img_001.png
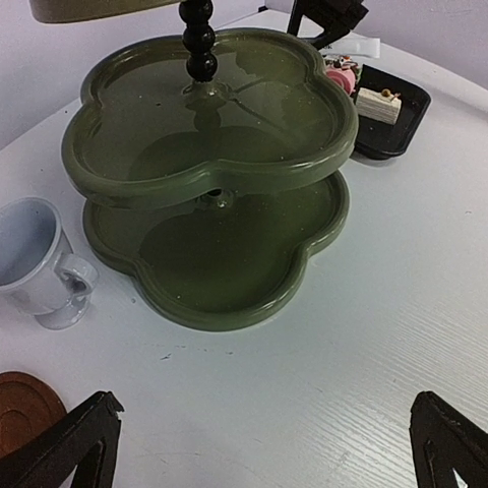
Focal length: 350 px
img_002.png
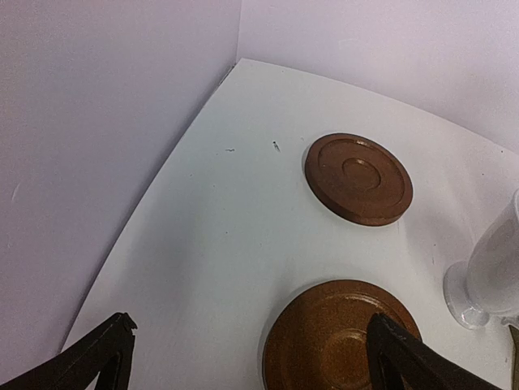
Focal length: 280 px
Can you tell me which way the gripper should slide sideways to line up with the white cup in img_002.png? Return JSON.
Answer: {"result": "right"}
